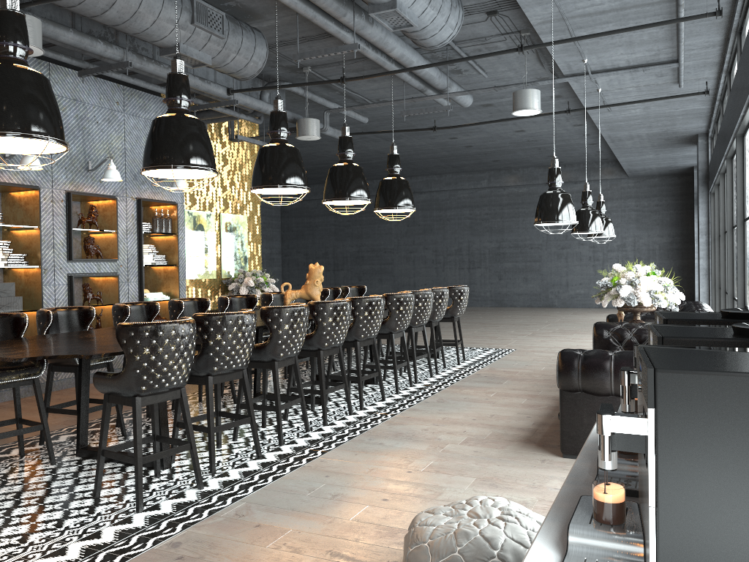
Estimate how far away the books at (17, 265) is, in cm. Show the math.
Opposite edges: (3, 265), (28, 264)
Physical size ~ 26.9 cm
Size in pixels = sqrt((28 - 3)**2 + (265 - 264)**2) = 25 px
Focal length ~ 650 px
Depth = focal length * physical size / size in pixels = 650 * 26.9 / 25 = 699.4 cm
